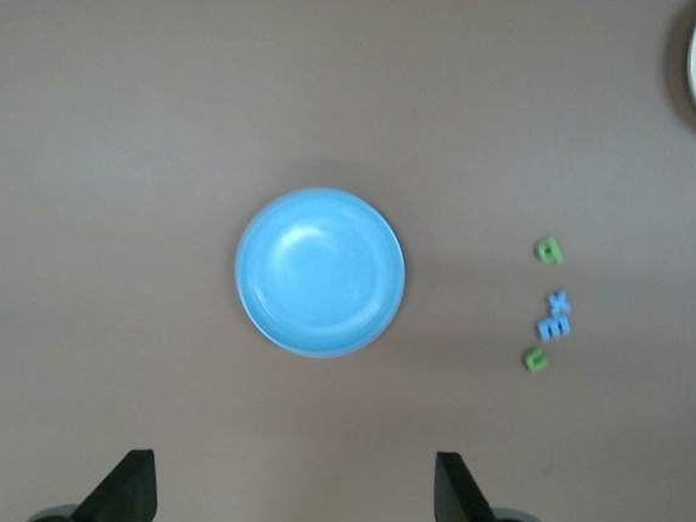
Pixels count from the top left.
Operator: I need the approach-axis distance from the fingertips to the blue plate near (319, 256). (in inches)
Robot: 16.9 in.
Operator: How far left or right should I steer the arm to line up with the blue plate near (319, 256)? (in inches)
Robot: Right by 0.1 in.
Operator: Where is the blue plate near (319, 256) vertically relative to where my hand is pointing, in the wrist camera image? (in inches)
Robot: Up by 3.0 in.
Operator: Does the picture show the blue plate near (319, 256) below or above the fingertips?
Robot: Above.
